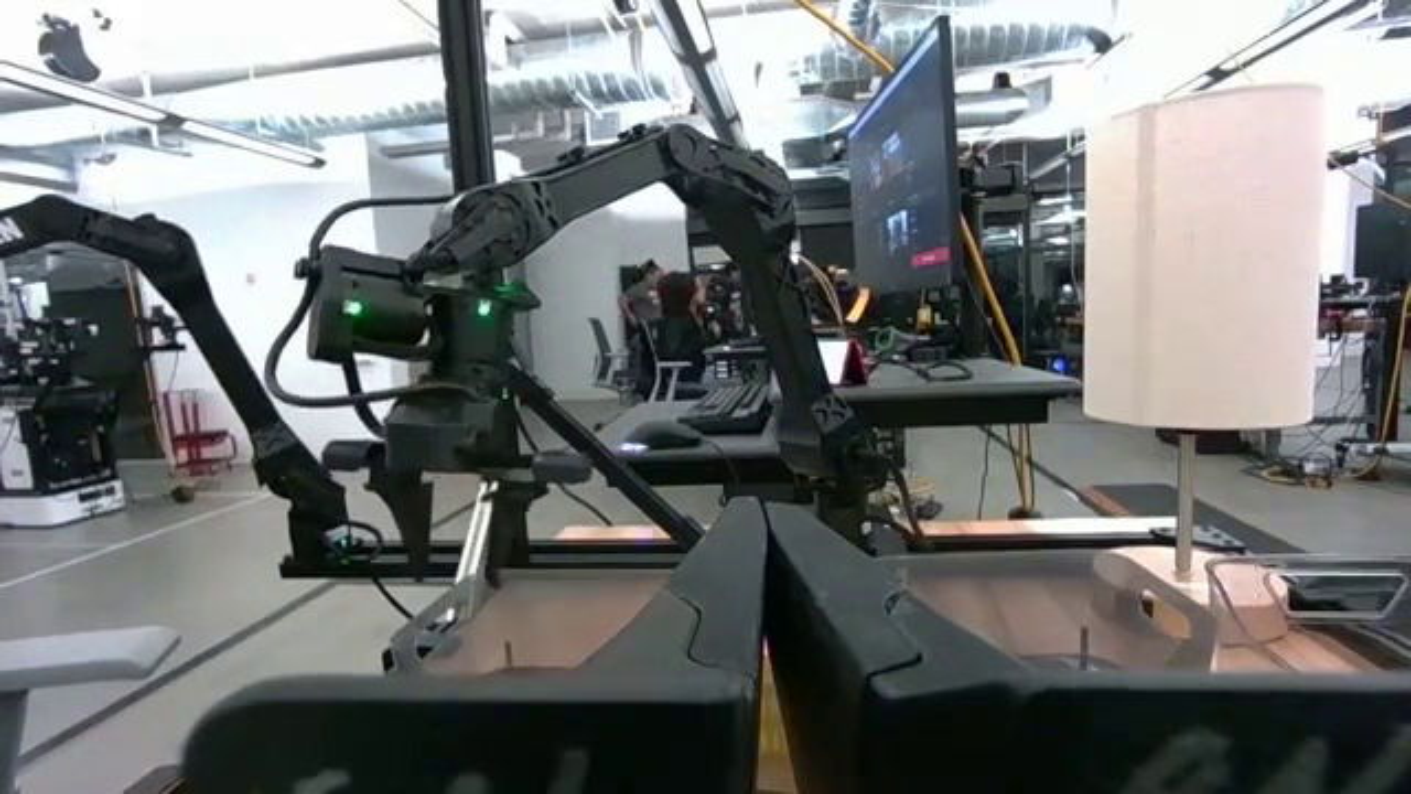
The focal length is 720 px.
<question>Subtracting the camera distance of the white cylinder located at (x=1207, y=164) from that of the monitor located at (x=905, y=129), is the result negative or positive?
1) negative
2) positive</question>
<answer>2) positive</answer>
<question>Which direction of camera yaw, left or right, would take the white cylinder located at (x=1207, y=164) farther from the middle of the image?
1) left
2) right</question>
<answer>1) left</answer>
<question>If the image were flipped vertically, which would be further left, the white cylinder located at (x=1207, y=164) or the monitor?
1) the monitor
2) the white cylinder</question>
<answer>1) the monitor</answer>
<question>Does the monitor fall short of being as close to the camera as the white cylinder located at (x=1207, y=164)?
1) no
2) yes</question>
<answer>2) yes</answer>
